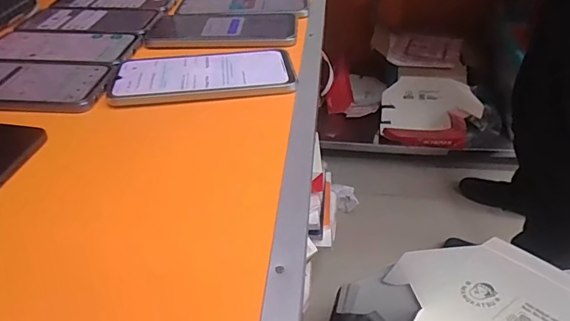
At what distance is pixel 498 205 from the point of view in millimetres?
1446

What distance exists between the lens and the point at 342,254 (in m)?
1.049

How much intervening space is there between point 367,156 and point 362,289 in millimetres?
1164

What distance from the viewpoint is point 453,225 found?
1.398 metres

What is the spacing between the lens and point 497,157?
156.3 cm

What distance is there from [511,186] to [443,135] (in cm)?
26.5

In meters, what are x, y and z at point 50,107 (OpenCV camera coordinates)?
(-0.203, -0.046, 0.358)

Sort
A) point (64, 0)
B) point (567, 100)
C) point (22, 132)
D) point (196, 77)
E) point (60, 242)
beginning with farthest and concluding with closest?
1. point (567, 100)
2. point (64, 0)
3. point (196, 77)
4. point (22, 132)
5. point (60, 242)

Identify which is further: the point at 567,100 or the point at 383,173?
the point at 383,173

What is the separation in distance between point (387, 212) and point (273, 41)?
1.130m

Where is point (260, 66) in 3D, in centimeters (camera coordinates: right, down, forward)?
(-2.4, -9.0, 41.1)

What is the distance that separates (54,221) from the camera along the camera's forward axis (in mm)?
284

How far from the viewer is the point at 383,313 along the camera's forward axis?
516 millimetres

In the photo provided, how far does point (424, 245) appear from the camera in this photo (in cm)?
129.2

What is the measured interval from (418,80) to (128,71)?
4.452ft

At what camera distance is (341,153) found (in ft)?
5.330

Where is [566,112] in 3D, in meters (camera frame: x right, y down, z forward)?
(0.541, -0.093, 0.874)

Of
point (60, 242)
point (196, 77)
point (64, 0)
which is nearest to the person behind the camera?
point (60, 242)

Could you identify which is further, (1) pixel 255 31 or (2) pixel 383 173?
(2) pixel 383 173

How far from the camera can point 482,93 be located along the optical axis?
1.651 metres

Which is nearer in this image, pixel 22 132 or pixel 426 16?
pixel 22 132

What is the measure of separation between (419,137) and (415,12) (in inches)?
26.34

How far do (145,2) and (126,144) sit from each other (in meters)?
0.313
